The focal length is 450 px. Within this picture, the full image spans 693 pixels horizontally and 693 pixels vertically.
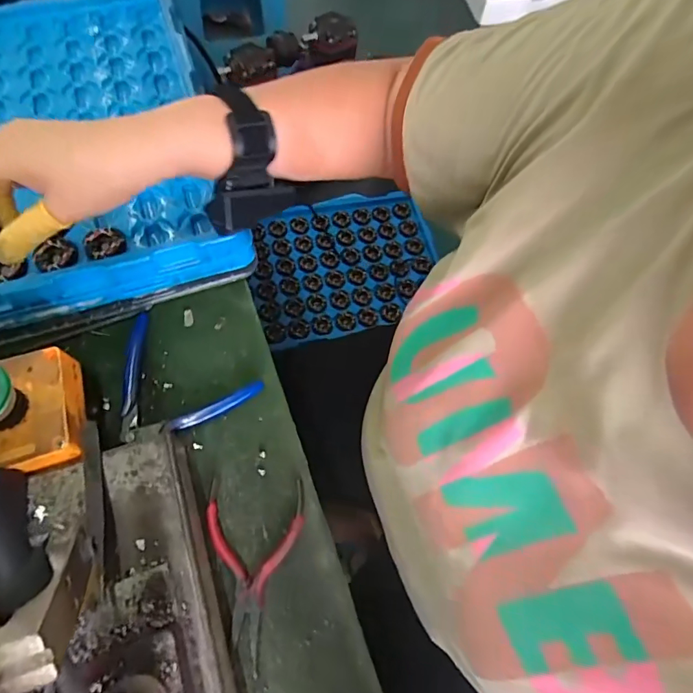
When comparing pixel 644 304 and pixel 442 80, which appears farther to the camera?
pixel 442 80

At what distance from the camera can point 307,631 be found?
324 mm

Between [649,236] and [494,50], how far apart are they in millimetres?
152

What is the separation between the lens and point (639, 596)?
8.26 inches

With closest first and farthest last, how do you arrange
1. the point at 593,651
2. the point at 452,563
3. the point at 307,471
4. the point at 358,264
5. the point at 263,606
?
the point at 593,651
the point at 452,563
the point at 263,606
the point at 307,471
the point at 358,264

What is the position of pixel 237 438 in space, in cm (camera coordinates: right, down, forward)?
(-8.9, 7.2, 36.5)

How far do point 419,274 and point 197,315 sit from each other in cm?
45.0

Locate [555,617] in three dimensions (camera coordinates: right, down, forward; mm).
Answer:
(103, 134, 237)

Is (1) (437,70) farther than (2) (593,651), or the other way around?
(1) (437,70)

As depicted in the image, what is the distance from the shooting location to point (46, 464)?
0.973 feet

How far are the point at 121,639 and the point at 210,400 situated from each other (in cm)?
16.7

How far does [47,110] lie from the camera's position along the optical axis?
429 mm

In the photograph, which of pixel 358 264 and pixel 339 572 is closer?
pixel 339 572

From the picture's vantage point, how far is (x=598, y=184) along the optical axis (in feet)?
0.67

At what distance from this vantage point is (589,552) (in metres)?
0.23

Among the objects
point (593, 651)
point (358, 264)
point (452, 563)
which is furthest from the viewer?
point (358, 264)

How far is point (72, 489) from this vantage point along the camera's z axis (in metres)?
0.30

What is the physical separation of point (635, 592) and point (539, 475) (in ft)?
0.19

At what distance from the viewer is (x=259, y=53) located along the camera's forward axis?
0.84 m

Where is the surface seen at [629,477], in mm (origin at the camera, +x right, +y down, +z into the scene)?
(117, 53, 195)

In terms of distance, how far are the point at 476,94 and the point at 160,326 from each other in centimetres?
30.3

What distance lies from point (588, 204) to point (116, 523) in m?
0.32

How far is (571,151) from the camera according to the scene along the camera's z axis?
8.25 inches
